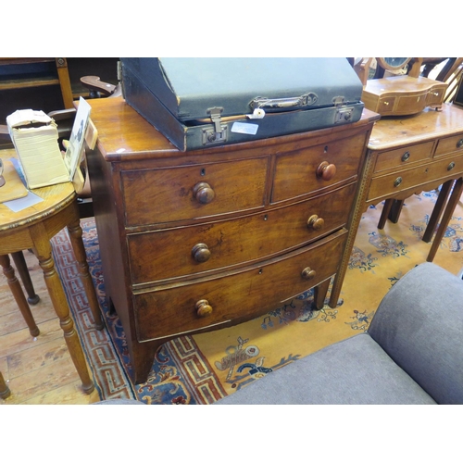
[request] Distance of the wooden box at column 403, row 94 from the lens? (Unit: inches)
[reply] Approximately 93.9 in.
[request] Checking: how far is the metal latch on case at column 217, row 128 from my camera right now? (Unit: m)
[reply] That's 1.593 m.
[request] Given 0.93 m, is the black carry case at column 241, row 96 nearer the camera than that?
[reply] no
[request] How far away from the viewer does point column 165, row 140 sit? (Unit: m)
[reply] Depth: 1.651 m.
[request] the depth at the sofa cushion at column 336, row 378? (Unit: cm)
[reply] I'd estimate 167.3 cm.
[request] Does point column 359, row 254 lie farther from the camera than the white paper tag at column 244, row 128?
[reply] yes
